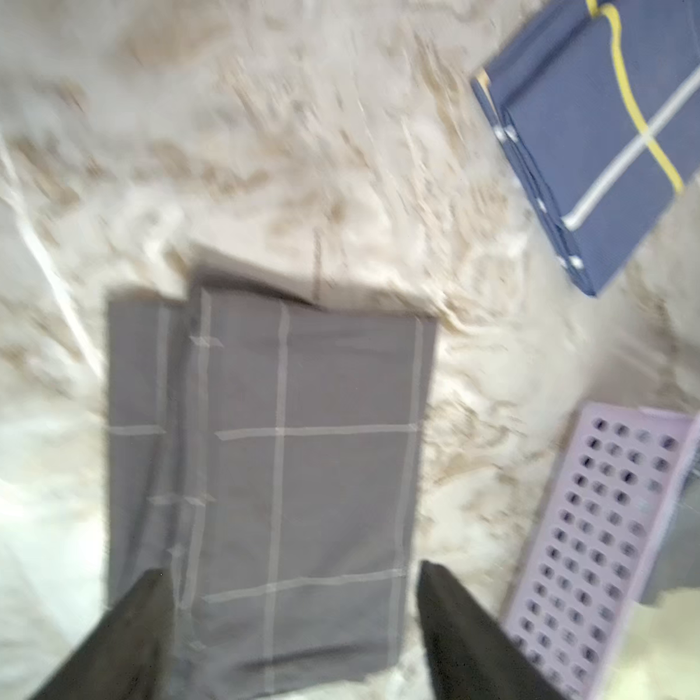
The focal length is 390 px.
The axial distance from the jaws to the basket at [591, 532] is 5.4 inches.
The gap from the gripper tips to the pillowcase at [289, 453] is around 5.6 inches.
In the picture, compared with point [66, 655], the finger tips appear higher.
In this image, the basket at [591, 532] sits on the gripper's right.
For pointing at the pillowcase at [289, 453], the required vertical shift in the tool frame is down.
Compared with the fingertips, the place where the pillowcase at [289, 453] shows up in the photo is higher.
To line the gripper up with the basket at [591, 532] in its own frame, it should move 8.5 inches to the right and 5.9 inches down.
